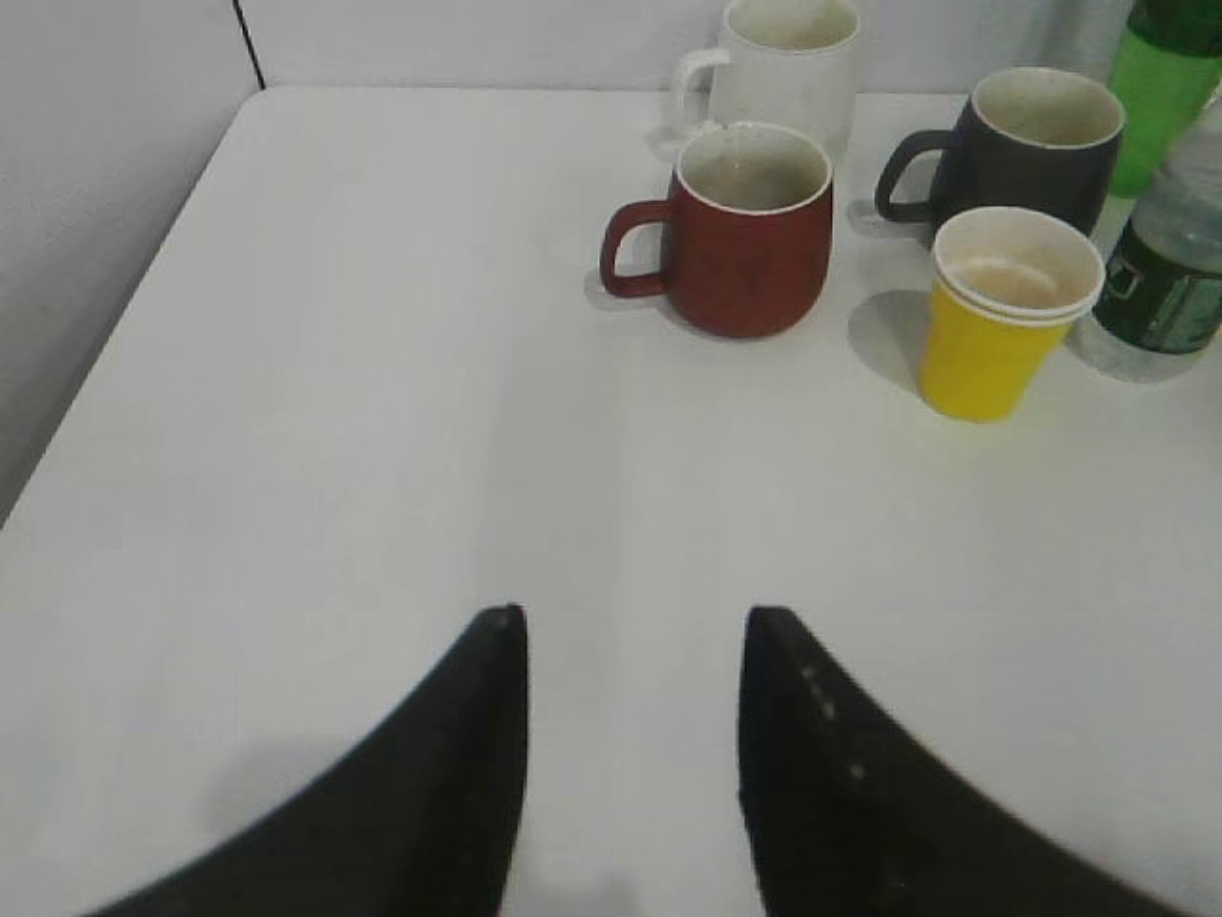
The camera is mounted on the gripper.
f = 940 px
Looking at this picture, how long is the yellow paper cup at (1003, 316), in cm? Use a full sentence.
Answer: A ruler laid along the yellow paper cup at (1003, 316) would read about 10cm.
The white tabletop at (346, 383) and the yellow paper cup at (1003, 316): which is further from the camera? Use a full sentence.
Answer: Measured from the camera, the farther of the white tabletop at (346, 383) and the yellow paper cup at (1003, 316) is the white tabletop.
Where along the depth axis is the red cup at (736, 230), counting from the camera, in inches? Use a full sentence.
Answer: The distance from the camera to the red cup at (736, 230) is 18in.
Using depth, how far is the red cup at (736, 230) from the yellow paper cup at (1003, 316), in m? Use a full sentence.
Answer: distance from the red cup at (736, 230) to the yellow paper cup at (1003, 316) is roughly 0.12m
